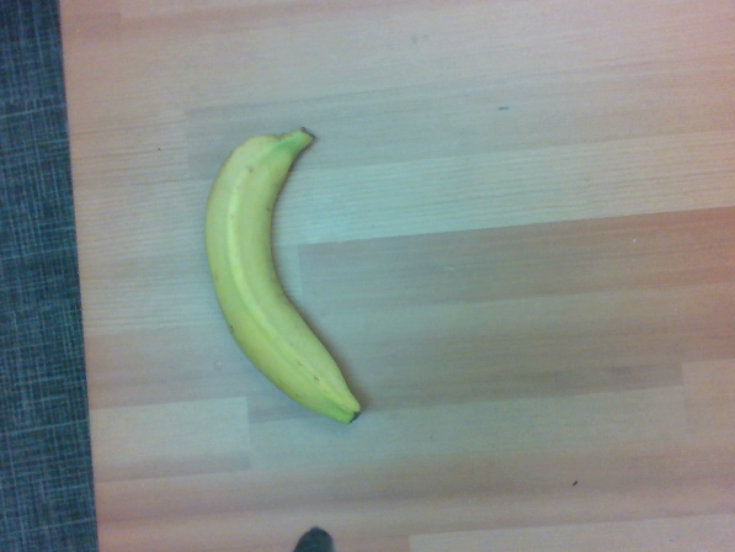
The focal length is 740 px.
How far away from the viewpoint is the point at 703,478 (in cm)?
43.5

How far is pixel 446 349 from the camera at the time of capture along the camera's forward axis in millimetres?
445

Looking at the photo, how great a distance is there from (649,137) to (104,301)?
34.0cm

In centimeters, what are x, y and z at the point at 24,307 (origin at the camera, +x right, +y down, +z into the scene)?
(-24.4, 2.2, 53.3)

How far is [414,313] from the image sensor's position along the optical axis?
44.6 cm

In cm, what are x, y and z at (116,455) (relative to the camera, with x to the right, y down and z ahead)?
(-15.0, 10.7, 44.8)

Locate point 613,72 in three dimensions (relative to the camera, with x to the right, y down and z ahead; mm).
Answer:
(148, -122, 451)

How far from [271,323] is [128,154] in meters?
0.137

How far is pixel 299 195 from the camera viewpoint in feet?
1.484

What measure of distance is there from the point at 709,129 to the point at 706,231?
0.060 m

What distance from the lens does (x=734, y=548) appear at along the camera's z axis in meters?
0.432

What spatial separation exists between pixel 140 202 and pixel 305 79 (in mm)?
125

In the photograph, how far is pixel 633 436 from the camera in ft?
1.437

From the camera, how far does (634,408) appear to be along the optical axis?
17.28 inches

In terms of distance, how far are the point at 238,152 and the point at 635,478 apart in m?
0.300

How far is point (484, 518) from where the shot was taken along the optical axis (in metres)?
0.439

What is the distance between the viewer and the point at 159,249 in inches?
17.74

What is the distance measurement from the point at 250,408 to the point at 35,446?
0.618 feet
